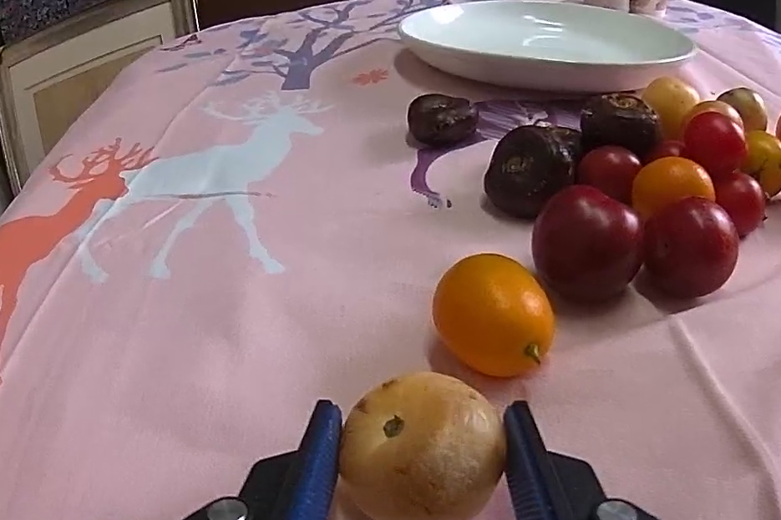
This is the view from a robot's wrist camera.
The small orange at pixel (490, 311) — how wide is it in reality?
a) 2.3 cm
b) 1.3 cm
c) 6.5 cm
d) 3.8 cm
d
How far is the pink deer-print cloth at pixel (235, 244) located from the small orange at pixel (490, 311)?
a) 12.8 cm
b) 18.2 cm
a
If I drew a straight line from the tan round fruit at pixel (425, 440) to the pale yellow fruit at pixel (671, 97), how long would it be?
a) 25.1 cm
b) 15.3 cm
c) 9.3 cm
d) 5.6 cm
a
